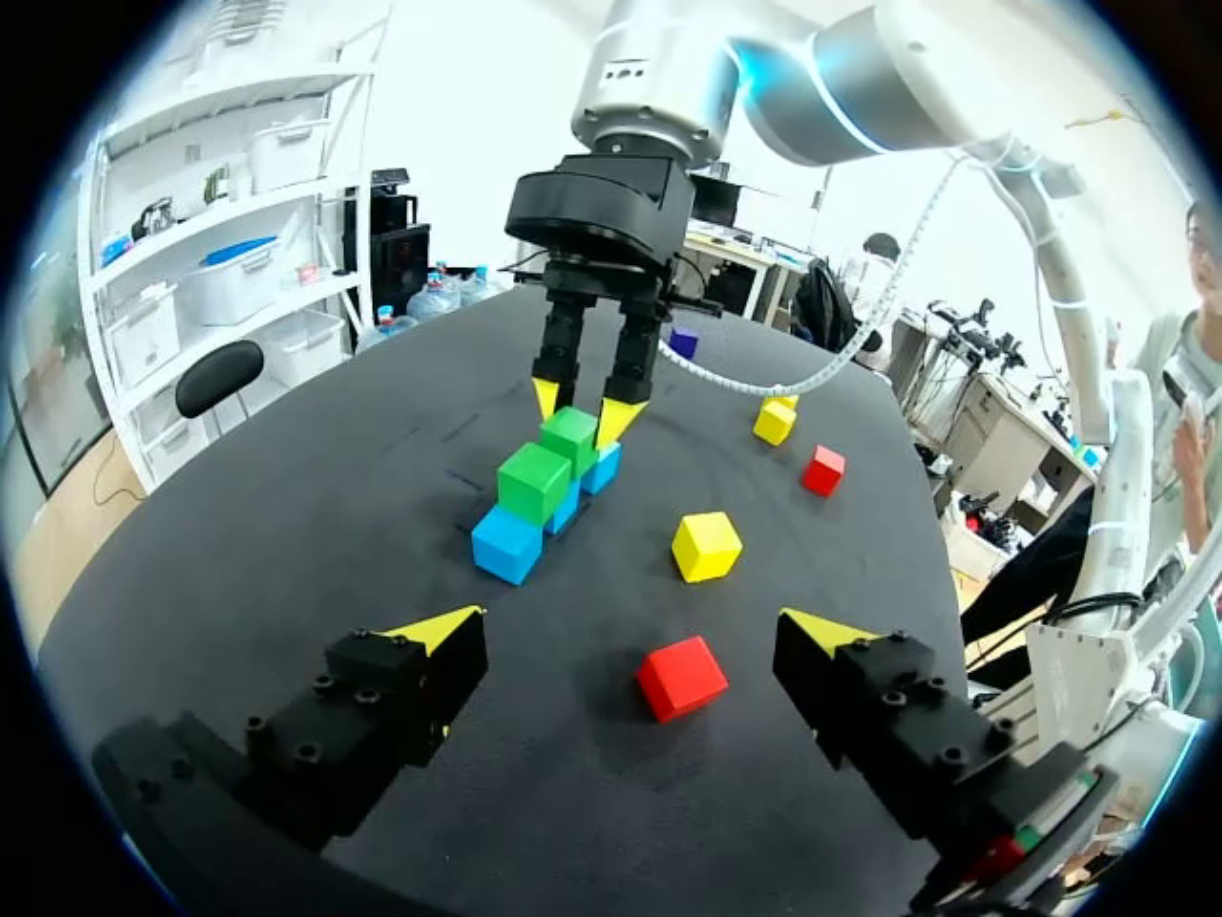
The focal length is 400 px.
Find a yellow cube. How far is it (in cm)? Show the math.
Position in the image: (709, 547)
Endpoints: (672, 553), (739, 538)
Size in pixels = √((739 - 672)² + (553 - 538)²) = 69 px
True size ≈ 4.3 cm
Depth = focal length · true size / size in pixels = 400 · 4.3 / 69 = 24.9 cm
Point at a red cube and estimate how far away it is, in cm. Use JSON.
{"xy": [680, 677], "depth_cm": 16.5}
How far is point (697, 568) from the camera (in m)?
0.233
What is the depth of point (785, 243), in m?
2.456
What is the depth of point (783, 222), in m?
2.396
